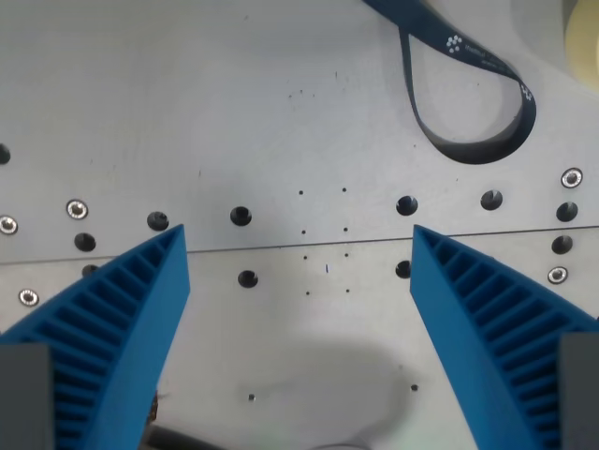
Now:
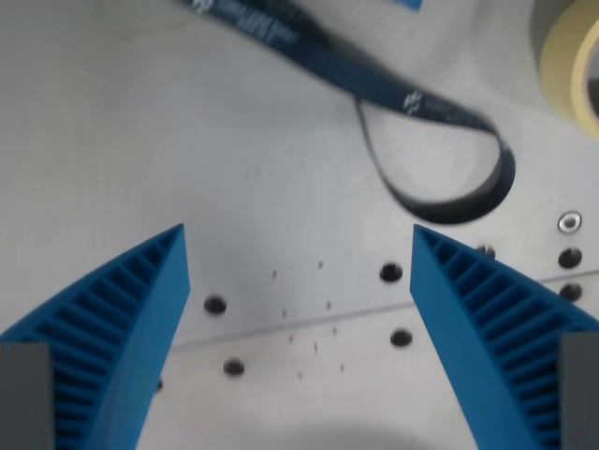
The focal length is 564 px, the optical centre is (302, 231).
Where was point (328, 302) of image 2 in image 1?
[345, 226]
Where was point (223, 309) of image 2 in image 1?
[247, 222]
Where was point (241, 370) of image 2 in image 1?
[255, 283]
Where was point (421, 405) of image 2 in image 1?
[413, 336]
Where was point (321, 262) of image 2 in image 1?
[344, 187]
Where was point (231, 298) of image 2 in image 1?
[256, 213]
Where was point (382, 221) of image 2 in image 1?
[407, 155]
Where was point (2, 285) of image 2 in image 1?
[44, 170]
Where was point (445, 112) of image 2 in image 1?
[481, 57]
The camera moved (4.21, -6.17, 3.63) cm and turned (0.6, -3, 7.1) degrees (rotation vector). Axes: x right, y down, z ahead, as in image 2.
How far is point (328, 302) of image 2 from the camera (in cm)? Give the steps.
In image 1: (345, 226)
Lens distortion: small
Without the rotation = (345, 226) rotated by (-0.6, 3, -7.1) degrees = (374, 225)
Disparity in y = 225 − 302 = -77 px
Pixels from centre = 225 − 231 = -6 px
Depth = (focal length × move down − pixels from centre × move ahead) ÷ disparity = (564 × (-6.17) − (-6) × 3.63) ÷ (-77) = (-3479.88 − (-21.78)) ÷ (-77) = -3458.1 ÷ (-77) = 44.9 cm
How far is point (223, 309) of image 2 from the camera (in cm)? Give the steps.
In image 1: (247, 222)
Lens distortion: small
Without the rotation = (247, 222) rotated by (-0.6, 3, -7.1) degrees = (276, 233)
Disparity in y = 233 − 309 = -76 px
Pixels from centre = 233 − 231 = 2 px
Depth = (focal length × move down − pixels from centre × move ahead) ÷ disparity = (564 × (-6.17) − 2 × 3.63) ÷ (-76) = (-3479.88 − 7.26) ÷ (-76) = -3487.14 ÷ (-76) = 45.9 cm
